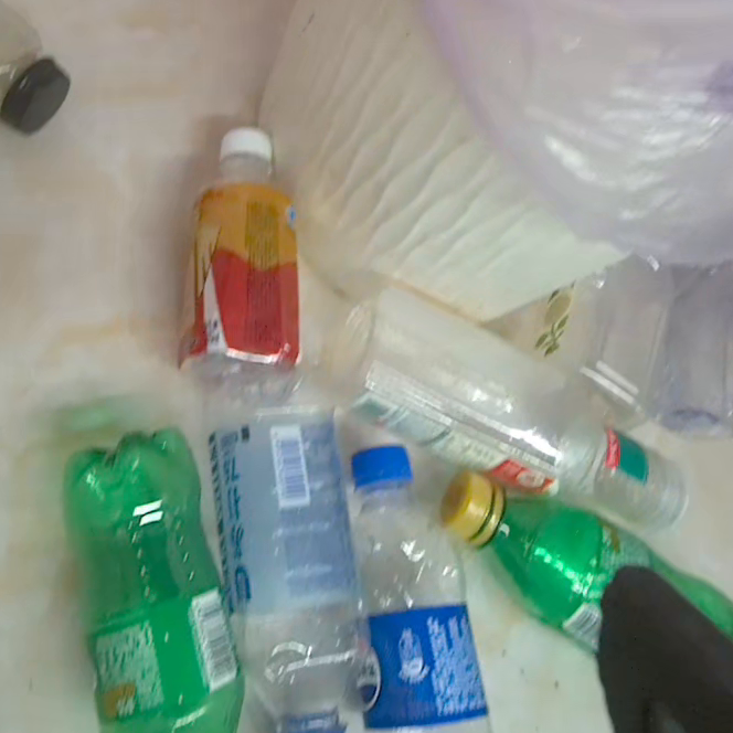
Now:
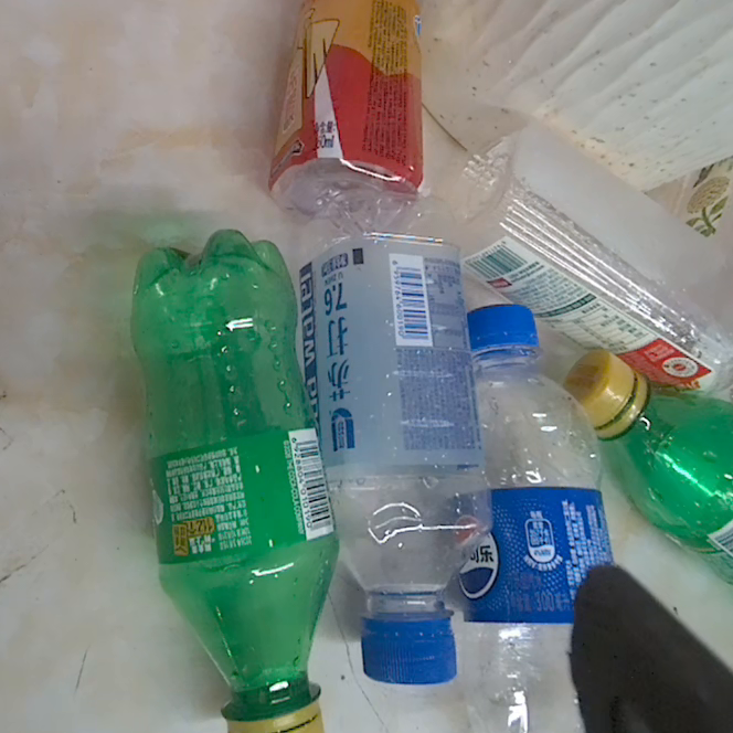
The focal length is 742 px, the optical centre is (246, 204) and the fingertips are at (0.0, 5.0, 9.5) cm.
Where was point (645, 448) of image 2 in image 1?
[509, 551]
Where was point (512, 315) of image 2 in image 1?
[386, 454]
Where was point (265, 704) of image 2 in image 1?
out of view
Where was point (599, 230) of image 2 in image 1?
[449, 374]
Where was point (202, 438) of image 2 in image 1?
[123, 613]
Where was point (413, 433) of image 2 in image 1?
[297, 582]
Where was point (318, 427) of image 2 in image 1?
[223, 584]
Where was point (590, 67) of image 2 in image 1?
[422, 248]
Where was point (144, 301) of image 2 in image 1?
[73, 494]
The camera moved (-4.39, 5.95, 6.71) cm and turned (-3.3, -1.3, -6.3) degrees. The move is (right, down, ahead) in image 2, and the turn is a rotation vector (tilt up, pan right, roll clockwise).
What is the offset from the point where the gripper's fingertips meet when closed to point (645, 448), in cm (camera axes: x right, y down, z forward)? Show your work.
In image 1: (509, 551)
Lens distortion: small
With the camera's turn undone = (509, 551) rotated by (3.3, 1.3, 6.3) degrees = (484, 530)
Shift in x = 484 − 645 = -161 px
Pixels from centre = 484 − 246 = 238 px
Depth = (focal length × move right − pixels from centre × move ahead) ÷ shift = (742 × (-4.39) − 238 × 6.71) ÷ (-161) = (-3257.38 − 1596.98) ÷ (-161) = -4854.36 ÷ (-161) = 30.2 cm
Right of the camera ≈ 16.3 cm
Down from the camera ≈ 9.4 cm
From the fingertips = (right, down, depth) − fingertips = (16.3, 9.4, 30.2) − (0.0, 5.0, 9.5) = (16.3, 4.4, 20.7) cm
Between the fingers? no
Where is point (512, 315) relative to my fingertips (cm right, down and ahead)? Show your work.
In image 1: (386, 454)
Lens distortion: small
With the camera's turn undone = (386, 454) rotated by (3.3, 1.3, 6.3) degrees = (375, 423)
Shift in x = 375 − 512 = -137 px
Pixels from centre = 375 − 246 = 129 px
Depth = (focal length × move right − pixels from centre × move ahead) ÷ shift = (742 × (-4.39) − 129 × 6.71) ÷ (-137) = (-3257.38 − 865.59) ÷ (-137) = -4122.97 ÷ (-137) = 30.1 cm
Right of the camera ≈ 10.8 cm
Down from the camera ≈ 4.2 cm
From the fingertips = (right, down, depth) − fingertips = (10.8, 4.2, 30.1) − (0.0, 5.0, 9.5) = (10.8, -0.8, 20.6) cm
Between the fingers? no
